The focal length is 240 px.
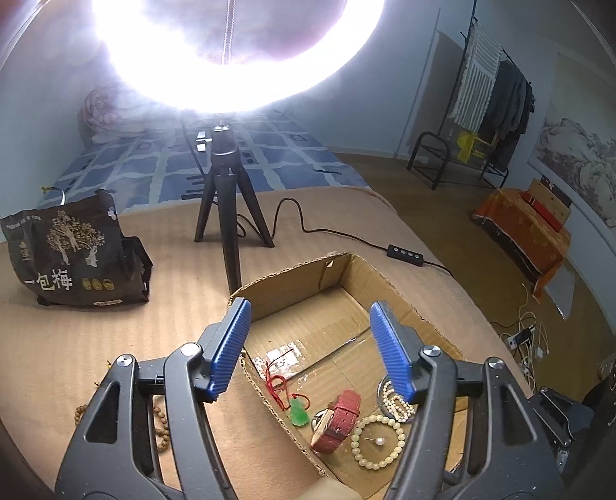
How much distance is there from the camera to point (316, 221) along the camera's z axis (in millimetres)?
430

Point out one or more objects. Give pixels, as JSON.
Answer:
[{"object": "cardboard box", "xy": [392, 285]}]

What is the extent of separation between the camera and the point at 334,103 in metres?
1.441

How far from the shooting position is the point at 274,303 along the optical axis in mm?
258

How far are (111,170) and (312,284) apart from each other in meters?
0.651

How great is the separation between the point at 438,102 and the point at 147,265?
235.4 cm

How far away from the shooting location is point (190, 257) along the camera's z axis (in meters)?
0.316

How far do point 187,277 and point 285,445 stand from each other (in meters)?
0.238

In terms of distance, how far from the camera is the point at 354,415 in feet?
0.481

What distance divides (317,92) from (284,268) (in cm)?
144.6

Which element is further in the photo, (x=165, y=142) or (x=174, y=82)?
(x=165, y=142)

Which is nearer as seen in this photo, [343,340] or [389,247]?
[343,340]

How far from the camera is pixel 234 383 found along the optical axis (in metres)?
0.200

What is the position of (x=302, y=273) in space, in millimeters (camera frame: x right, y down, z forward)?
(-7, 34, 261)

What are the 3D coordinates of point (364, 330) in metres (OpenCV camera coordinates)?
(0.068, 0.107, 0.269)

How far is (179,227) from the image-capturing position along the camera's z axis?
355mm

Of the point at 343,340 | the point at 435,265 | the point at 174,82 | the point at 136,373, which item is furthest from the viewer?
the point at 435,265

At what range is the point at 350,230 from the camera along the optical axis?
43.0cm
